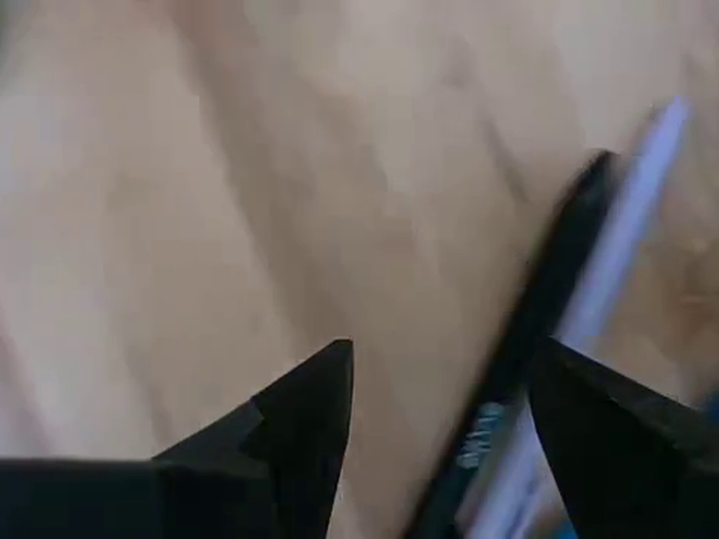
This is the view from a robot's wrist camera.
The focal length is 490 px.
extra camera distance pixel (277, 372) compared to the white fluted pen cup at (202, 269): not in view
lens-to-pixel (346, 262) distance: 13.0 cm
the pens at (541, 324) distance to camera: 11.6 cm
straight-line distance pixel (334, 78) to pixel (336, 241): 4.2 cm
